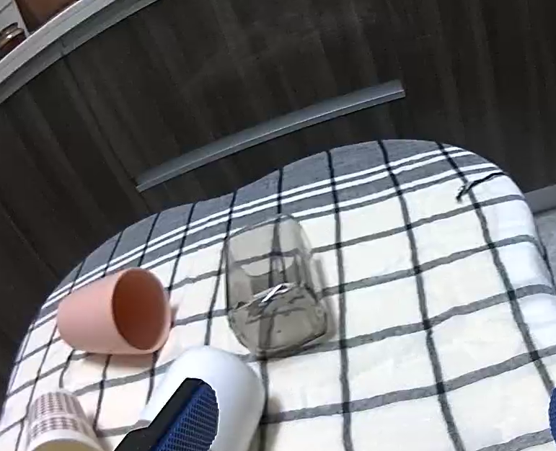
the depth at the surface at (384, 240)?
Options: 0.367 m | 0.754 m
0.367 m

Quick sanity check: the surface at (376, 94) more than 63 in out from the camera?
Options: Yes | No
No

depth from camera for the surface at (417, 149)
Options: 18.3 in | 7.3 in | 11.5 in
18.3 in

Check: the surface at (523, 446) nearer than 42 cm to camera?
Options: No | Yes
Yes

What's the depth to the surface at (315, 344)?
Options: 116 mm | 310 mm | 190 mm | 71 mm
310 mm

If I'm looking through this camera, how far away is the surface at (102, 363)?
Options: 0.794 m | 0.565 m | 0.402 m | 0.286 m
0.402 m

